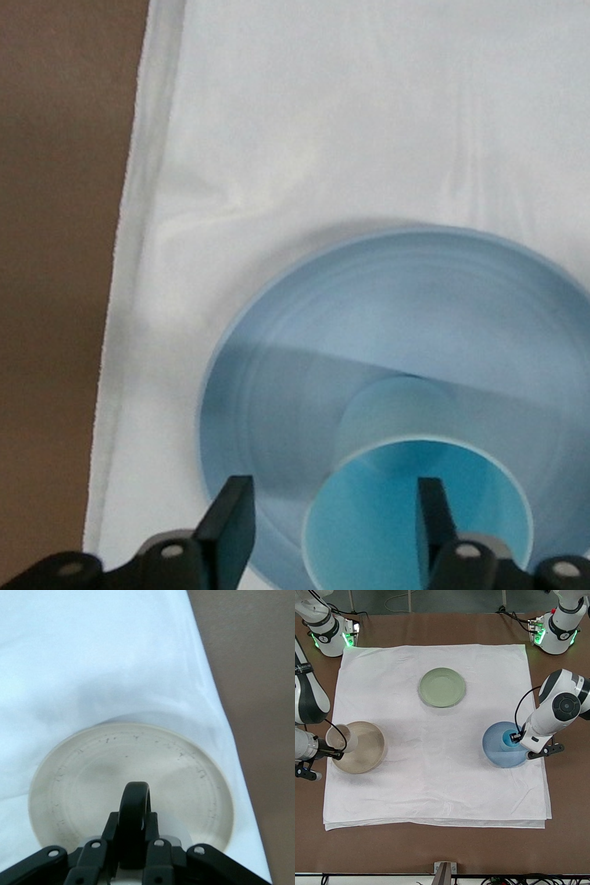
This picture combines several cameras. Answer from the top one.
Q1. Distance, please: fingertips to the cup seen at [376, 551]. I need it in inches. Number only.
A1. 2.2

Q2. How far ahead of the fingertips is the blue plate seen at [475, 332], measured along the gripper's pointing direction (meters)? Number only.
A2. 0.086

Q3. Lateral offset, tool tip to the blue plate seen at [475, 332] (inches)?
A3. 2.4 to the right

